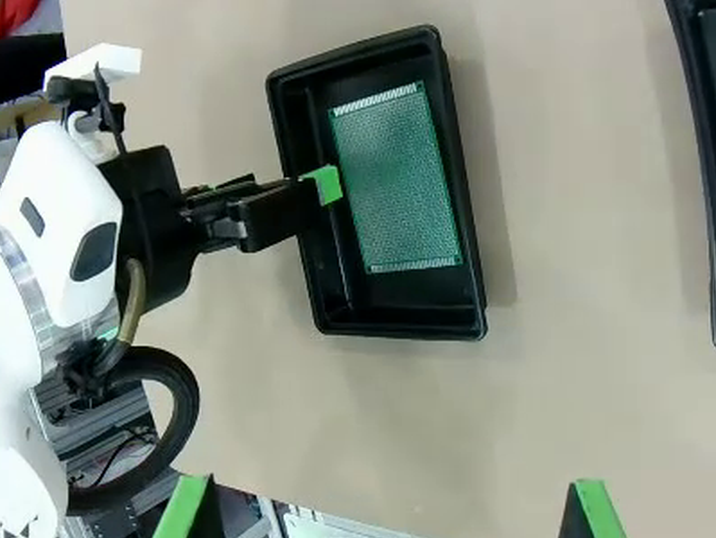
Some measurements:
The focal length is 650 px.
Which one's nearer, point (104, 38) or the filled tray at (404, 187)? The filled tray at (404, 187).
Which one's nearer, point (467, 424) or point (194, 237)? Point (194, 237).
How far back from the lens is point (436, 418) in centimetres? 45.6cm.
How far is point (456, 503) from me, looking through this camera in centimetres? 46.5cm.
camera to point (379, 293) distance pls
Report lengths in centimetres. 45.7cm.
What's the depth to point (196, 79) in centimetres? 51.4cm.
Can you measure the filled tray at (404, 187) to point (379, 293) in centimetres? 8.2cm.
